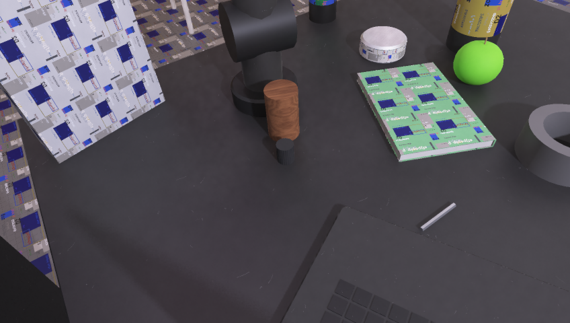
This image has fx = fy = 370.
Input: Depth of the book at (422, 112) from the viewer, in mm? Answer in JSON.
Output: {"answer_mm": 570}
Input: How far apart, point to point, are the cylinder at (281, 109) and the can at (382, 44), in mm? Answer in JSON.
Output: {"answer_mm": 276}
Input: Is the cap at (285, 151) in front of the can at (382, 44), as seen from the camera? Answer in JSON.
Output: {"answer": true}
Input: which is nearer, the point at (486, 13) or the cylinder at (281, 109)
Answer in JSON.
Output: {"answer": "cylinder at (281, 109)"}
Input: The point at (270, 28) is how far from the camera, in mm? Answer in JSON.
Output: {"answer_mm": 514}
